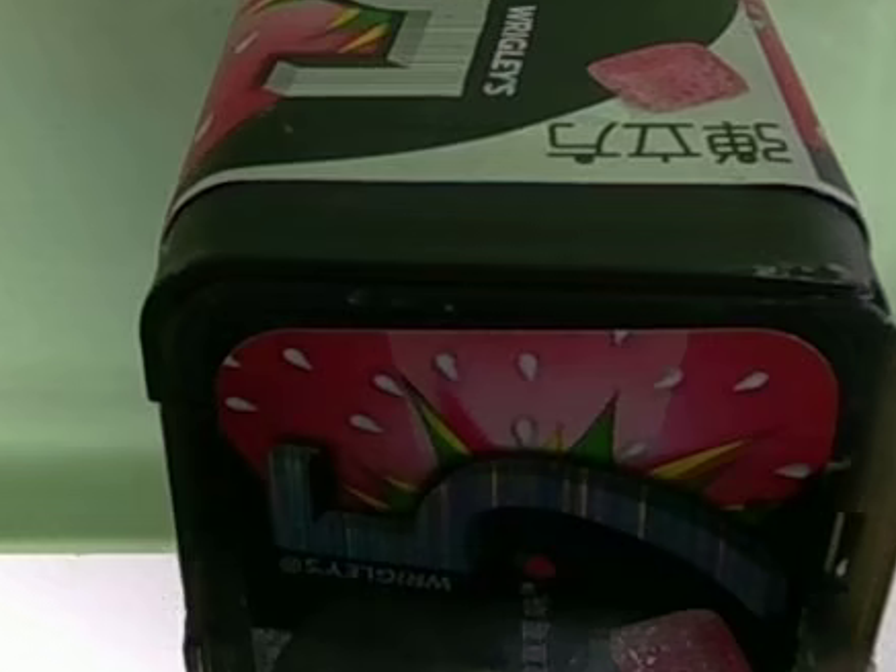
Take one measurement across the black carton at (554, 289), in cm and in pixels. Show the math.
True size ≈ 3.9 cm
Endpoints: (150, 289), (882, 289)
Apparent size = 882 - 150 = 732 px
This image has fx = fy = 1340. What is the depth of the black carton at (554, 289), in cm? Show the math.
Distance = focal length × true size / apparent size = 1340 × 3.9 / 732 = 7.1 cm
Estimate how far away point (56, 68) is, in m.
0.158
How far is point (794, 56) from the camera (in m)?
0.151
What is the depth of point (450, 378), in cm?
7.3
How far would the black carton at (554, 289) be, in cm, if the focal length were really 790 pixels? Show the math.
Distance = focal length × true size / apparent size = 790 × 3.9 / 732 = 4.2 cm
